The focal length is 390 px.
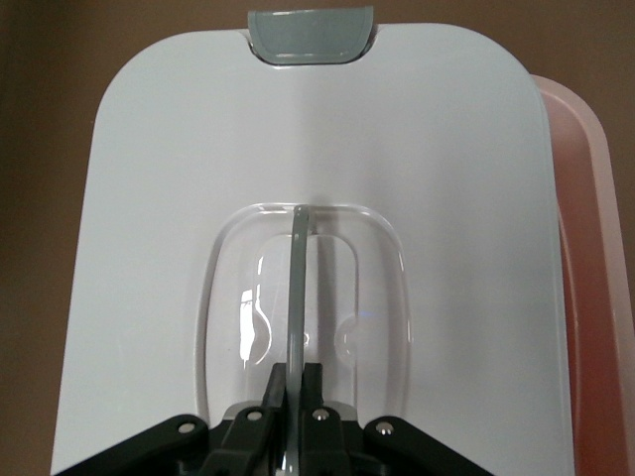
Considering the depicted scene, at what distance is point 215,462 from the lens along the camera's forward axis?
8.9 centimetres

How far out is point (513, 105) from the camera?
0.20 m

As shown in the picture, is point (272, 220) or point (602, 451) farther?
point (602, 451)

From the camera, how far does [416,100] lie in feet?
0.66

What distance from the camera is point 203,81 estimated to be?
0.21m

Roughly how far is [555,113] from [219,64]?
0.765ft

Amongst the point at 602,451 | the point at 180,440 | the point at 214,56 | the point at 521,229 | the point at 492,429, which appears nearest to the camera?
the point at 180,440

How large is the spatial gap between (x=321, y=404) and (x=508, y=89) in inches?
7.00

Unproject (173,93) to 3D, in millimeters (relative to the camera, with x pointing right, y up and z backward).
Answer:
(-80, 81, -208)

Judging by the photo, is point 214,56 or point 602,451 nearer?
point 214,56

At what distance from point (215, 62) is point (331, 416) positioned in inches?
7.41

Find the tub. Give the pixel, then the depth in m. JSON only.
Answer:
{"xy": [595, 298], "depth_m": 0.261}

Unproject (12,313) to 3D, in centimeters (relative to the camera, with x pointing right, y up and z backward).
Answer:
(-31.7, -7.4, -39.2)

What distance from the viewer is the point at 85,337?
179 mm

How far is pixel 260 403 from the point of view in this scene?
13.7 cm

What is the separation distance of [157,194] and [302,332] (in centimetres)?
10.7

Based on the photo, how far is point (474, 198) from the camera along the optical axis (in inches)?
7.50

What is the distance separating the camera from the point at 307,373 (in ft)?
0.49
